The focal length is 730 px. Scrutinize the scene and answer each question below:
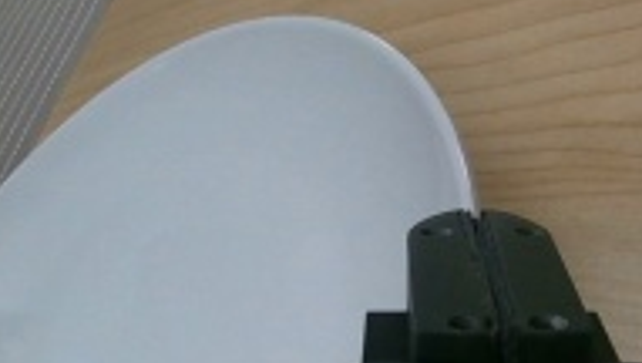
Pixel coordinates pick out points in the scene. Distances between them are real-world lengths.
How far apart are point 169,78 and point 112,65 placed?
0.373ft

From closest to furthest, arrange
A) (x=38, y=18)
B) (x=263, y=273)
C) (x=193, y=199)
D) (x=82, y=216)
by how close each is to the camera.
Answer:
(x=263, y=273) < (x=193, y=199) < (x=82, y=216) < (x=38, y=18)

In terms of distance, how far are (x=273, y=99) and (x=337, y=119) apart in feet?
0.085

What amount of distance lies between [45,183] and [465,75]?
136 millimetres

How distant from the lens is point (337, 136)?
0.583ft

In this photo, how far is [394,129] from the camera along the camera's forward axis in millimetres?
161

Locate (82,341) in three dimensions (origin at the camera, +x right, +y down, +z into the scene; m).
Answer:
(-0.067, 0.046, 0.215)

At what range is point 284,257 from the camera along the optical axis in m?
0.179

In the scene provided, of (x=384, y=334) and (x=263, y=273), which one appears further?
(x=263, y=273)

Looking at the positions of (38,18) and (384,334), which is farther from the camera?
(38,18)

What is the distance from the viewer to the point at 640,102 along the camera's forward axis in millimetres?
157

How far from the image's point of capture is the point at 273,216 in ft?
0.615

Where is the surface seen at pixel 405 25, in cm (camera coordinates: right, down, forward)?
(2.6, -4.7, 22.3)

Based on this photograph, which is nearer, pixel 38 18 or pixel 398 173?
pixel 398 173

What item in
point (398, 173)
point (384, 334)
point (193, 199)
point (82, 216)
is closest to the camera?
point (384, 334)

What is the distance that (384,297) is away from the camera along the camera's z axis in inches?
5.69

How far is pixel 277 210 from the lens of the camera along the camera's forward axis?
187mm

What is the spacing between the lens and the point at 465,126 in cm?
18.6

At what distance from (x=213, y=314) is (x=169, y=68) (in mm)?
77

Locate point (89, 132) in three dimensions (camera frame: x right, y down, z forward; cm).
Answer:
(-7.1, -1.5, 23.8)

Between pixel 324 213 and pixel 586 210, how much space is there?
6.1 centimetres

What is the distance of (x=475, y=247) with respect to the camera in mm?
95

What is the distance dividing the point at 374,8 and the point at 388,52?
0.254 feet
